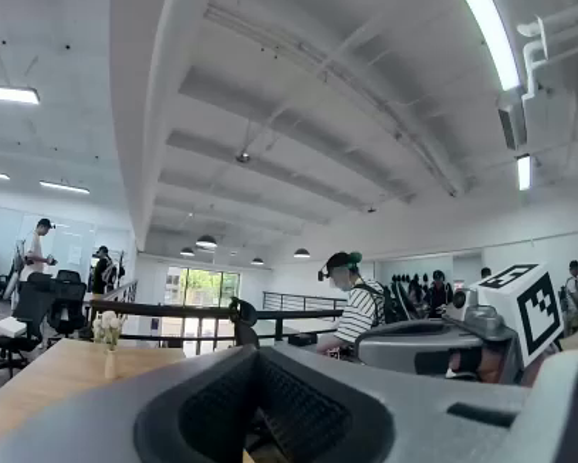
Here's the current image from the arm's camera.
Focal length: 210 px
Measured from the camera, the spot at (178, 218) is 610.8cm away.
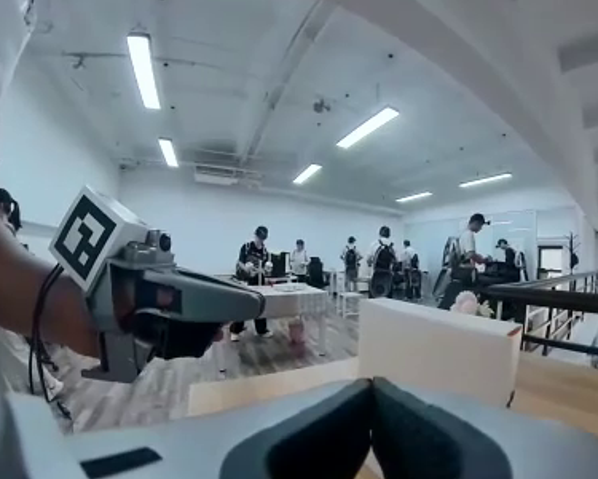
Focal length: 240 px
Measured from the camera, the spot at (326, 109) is 270.0cm away.
